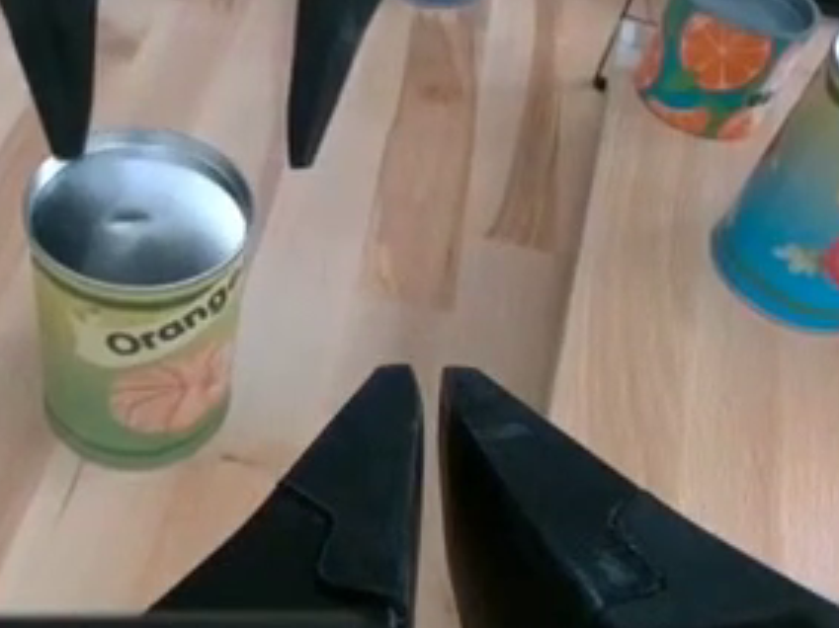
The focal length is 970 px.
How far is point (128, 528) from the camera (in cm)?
31.9
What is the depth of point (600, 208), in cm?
39.9
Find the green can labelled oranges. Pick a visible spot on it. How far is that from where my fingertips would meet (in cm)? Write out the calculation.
Where the fingertips would meet: at (447, 421), depth ~ 10.9 cm
Green can labelled oranges: at (140, 303), depth ~ 27.2 cm
Forward = object depth - fingertip depth = 27.2 - 10.9 = 16.3 cm
Right of the fingertips ~ -7.0 cm
Down from the fingertips ~ -0.5 cm
Distance = sqrt(forward**2 + right**2 + down**2) = sqrt(16.3**2 + (-7.0)**2 + (-0.5)**2) = 17.7 cm
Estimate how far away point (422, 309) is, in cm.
40.5
